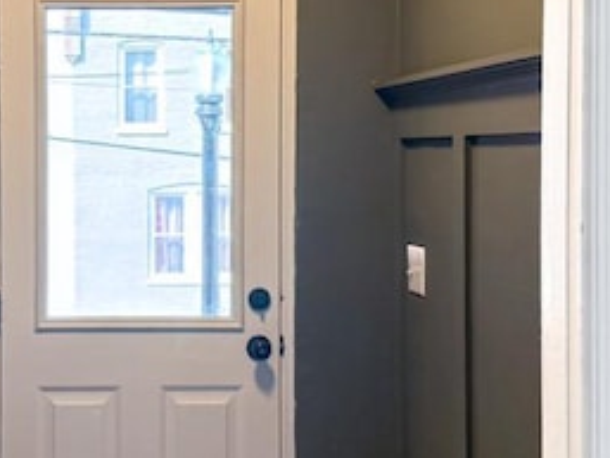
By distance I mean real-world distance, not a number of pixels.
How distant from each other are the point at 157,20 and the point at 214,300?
2.72 ft

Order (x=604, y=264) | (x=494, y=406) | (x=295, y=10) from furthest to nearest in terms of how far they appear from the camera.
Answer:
(x=295, y=10) > (x=494, y=406) > (x=604, y=264)

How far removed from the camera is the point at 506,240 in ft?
8.87

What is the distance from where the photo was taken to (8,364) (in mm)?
3706

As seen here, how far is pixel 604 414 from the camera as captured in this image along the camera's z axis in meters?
1.79

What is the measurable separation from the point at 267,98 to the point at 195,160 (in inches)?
10.8

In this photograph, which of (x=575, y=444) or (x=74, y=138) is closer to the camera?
(x=575, y=444)

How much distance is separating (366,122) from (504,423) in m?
1.22

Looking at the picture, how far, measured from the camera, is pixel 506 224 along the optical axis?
8.86 ft

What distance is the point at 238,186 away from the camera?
3.70 meters

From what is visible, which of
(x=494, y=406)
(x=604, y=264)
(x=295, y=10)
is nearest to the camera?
(x=604, y=264)

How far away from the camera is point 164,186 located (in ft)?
12.2

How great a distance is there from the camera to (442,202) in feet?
10.4

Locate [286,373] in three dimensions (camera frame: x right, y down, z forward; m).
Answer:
(-0.06, 0.42, 3.73)

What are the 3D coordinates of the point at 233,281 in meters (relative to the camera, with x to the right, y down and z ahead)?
(-0.21, 0.15, 3.73)

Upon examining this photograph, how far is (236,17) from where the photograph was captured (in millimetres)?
3673

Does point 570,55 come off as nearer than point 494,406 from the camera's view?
Yes

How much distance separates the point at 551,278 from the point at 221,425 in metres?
2.01

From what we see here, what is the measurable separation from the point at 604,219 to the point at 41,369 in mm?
2311

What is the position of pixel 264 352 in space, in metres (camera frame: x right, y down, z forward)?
(-0.12, 0.36, 3.73)

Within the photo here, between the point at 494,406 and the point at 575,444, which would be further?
the point at 494,406

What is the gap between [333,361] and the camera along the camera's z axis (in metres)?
3.71

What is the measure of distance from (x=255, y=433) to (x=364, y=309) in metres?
0.48
